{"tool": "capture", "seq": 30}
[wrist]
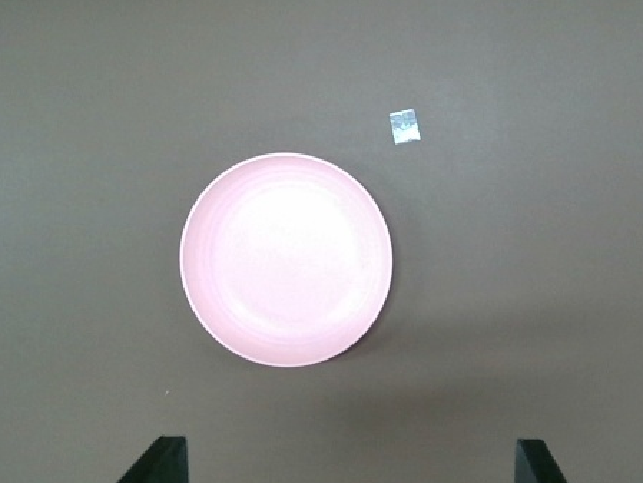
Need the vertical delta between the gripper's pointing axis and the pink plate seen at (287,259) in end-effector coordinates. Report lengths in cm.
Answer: up by 1.2
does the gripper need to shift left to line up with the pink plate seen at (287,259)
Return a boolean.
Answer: True
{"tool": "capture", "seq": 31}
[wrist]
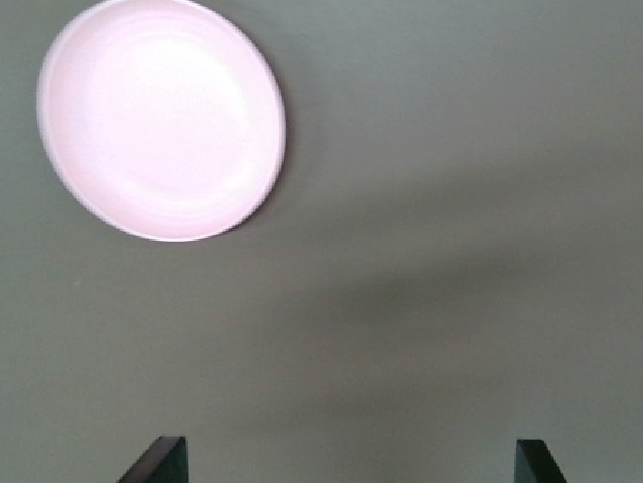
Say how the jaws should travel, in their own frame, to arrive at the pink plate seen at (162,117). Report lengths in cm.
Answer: left by 17.9, up by 14.0, forward by 31.2
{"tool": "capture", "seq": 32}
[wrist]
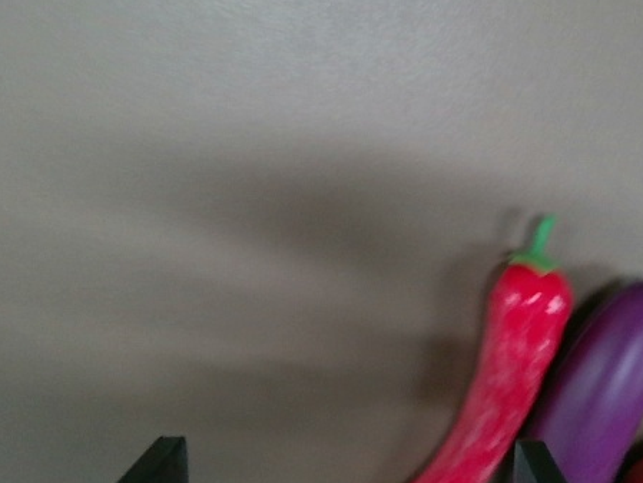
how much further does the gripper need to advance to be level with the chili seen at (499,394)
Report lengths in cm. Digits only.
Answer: 6.2
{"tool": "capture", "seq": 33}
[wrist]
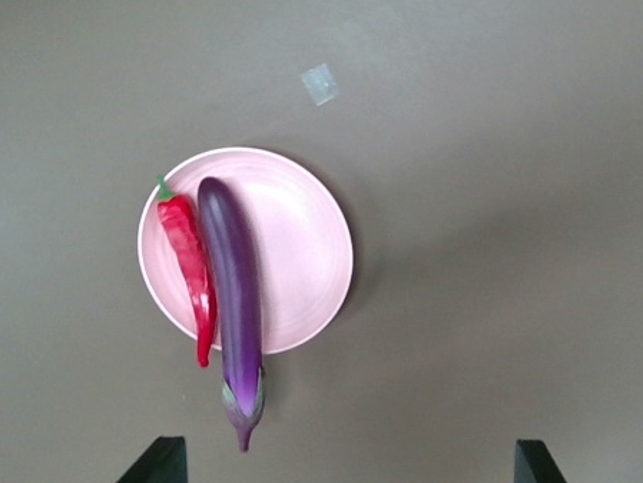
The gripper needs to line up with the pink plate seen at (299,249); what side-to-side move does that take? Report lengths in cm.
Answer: left by 7.3
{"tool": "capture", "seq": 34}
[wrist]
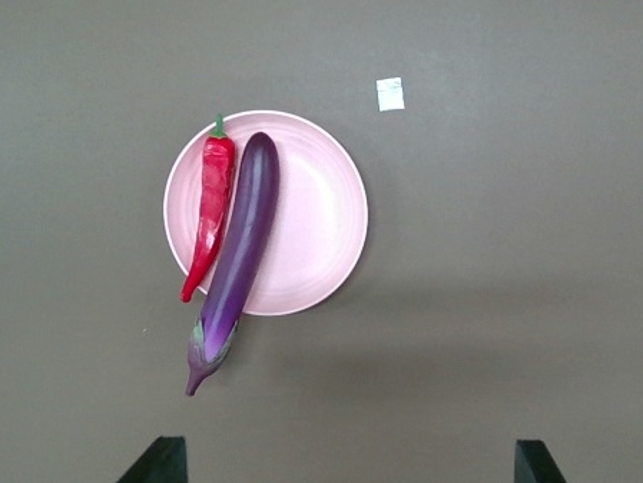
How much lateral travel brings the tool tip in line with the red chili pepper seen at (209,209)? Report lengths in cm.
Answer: left by 16.0
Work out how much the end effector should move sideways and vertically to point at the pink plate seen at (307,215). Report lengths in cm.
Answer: left by 7.1, up by 5.3
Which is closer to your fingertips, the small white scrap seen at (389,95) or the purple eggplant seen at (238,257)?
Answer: purple eggplant
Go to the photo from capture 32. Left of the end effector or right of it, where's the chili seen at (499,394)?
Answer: right
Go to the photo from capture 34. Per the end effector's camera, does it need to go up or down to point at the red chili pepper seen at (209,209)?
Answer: up
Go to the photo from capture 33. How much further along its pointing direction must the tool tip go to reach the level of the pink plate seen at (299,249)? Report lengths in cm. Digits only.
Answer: 36.2
